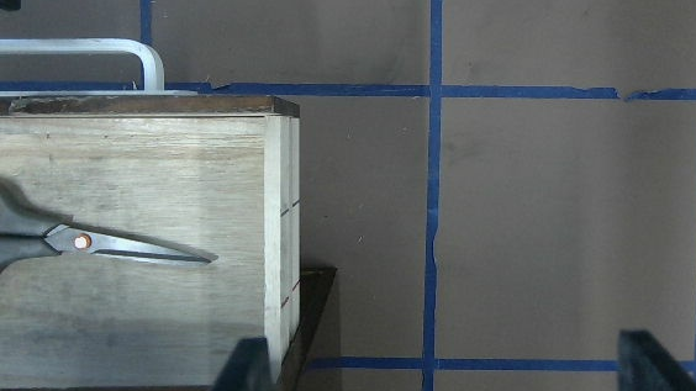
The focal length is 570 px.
by how far is the white handle above or below the gripper axis in the wrist cam image
(in mm) Reply in plain English.
Answer: In the wrist view, the vertical jog that puts the tool tip in line with the white handle is 100 millimetres up.
How far does the scissors sit from the gripper fingertips? (in mm) Reply in plain English.
Answer: Distance from the claw tips to the scissors is estimated at 324 millimetres.
Tell me the sideways offset of the white handle relative to the end effector. (in mm) Reply in plain English.
Answer: With respect to the gripper tips, the lateral displacement of the white handle is 223 millimetres to the left.
Tool tip moves 100 millimetres along its heading. Still short of the white handle afterwards? Answer yes or no.
Answer: Yes
